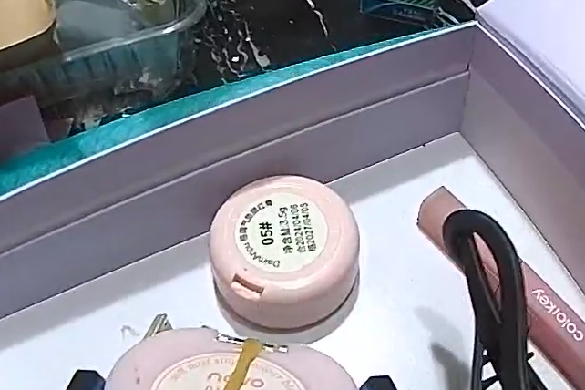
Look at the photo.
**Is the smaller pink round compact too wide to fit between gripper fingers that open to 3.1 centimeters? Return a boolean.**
true

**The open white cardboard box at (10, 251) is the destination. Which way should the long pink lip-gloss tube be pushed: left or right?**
left

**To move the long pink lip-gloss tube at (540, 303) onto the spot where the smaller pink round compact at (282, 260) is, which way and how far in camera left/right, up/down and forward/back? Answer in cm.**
left by 8.5, up by 1.5 and forward by 1.2

